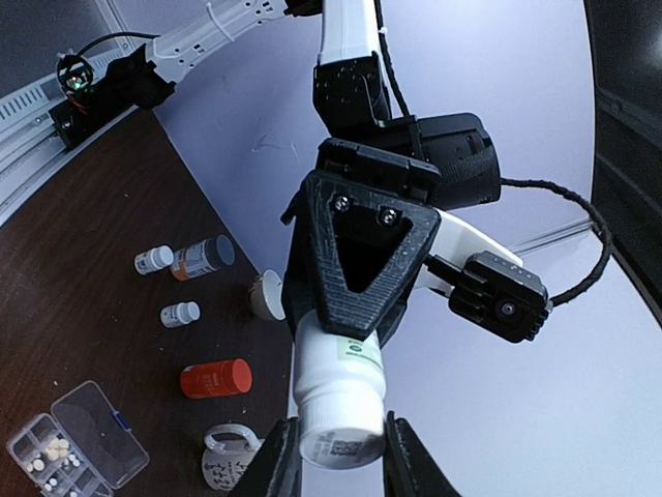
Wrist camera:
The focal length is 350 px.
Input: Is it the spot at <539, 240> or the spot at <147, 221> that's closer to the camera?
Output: The spot at <147, 221>
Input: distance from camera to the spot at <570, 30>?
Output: ~21.1 inches
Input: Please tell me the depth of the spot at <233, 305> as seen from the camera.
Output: ~28.1 inches
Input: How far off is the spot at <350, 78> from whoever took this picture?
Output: ~10.2 inches
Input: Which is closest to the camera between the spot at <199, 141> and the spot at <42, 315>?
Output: The spot at <42, 315>
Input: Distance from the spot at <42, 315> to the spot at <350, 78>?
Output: ~15.9 inches
